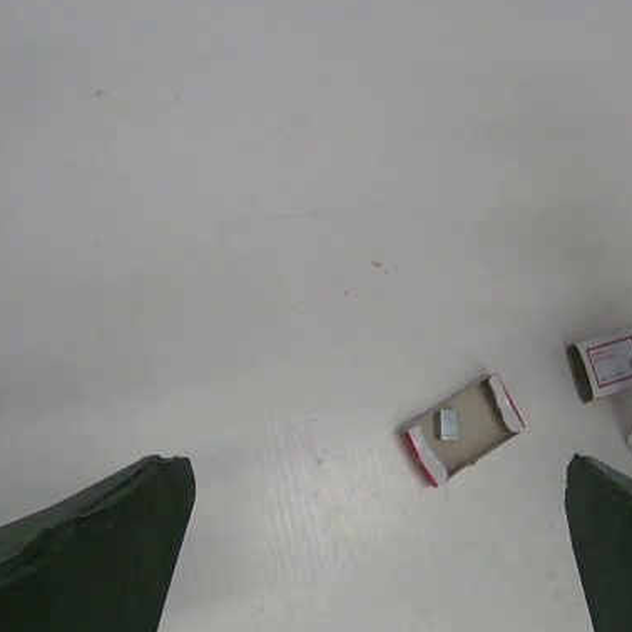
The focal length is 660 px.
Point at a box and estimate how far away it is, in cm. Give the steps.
Position in the image: (489, 422)
Edges: (446, 400), (482, 457)
Apparent span = sqrt((482 - 446)^2 + (457 - 400)^2) = 67 px
True span ≈ 4.1 cm
Distance from the camera = focal length * true span / apparent span = 660 * 4.1 / 67 = 40.4 cm
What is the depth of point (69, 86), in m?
0.342
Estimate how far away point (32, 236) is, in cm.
32.6
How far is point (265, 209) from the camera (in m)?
0.371
